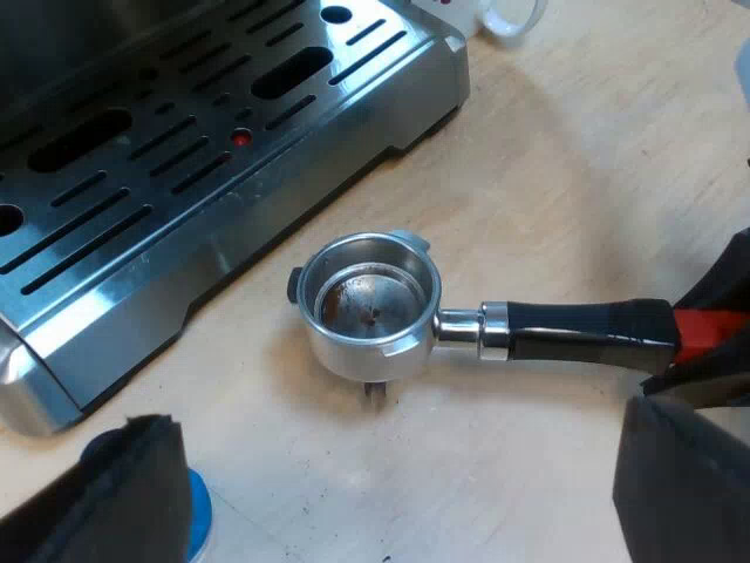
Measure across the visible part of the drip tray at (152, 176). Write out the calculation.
True span ≈ 13.3 cm
Opposite edges: (98, 67), (256, 257)
Span in the image = √((256 - 98)² + (257 - 67)²) = 247 px
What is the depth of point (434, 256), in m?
0.399
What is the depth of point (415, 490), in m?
0.321
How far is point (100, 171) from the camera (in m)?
0.338
